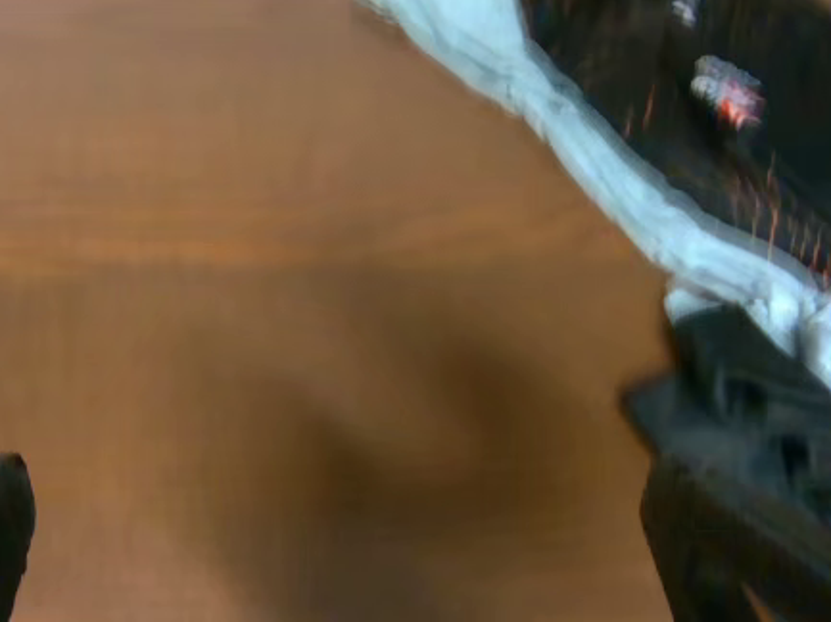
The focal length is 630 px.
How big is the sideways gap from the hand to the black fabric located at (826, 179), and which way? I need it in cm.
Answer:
Close to 27.1 cm right.
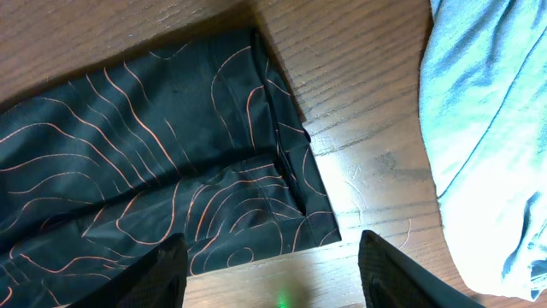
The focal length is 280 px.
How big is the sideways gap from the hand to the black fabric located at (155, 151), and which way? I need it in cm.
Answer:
Close to 7.4 cm left.
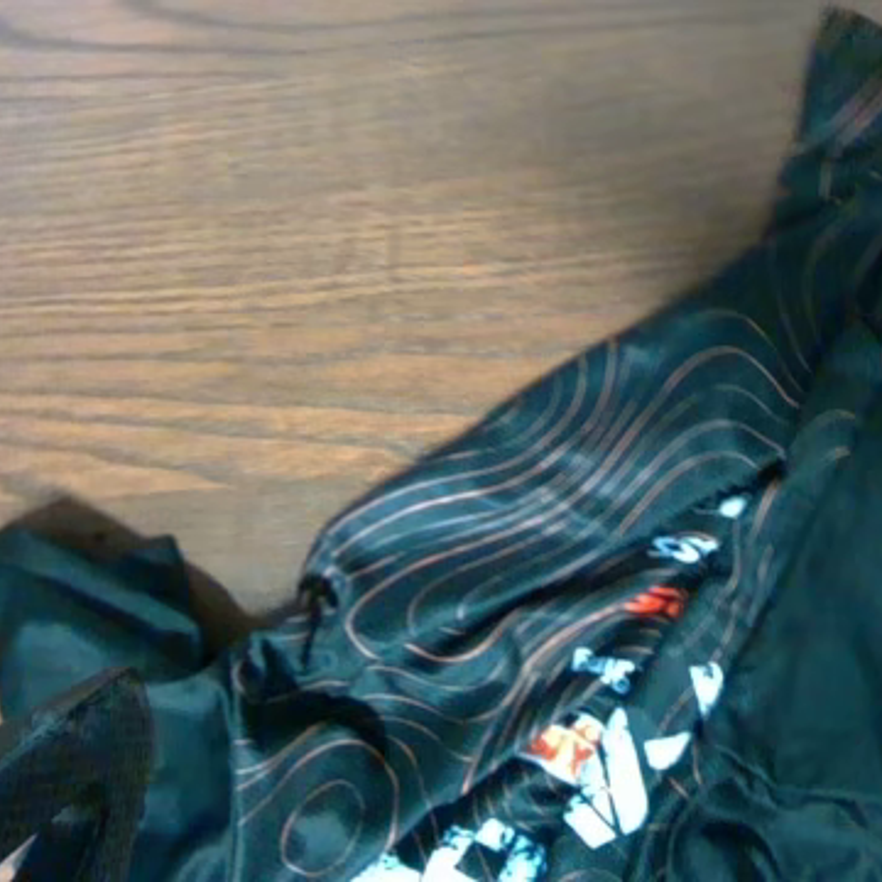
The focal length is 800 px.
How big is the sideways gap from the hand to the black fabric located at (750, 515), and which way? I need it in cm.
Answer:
Close to 8.1 cm right.
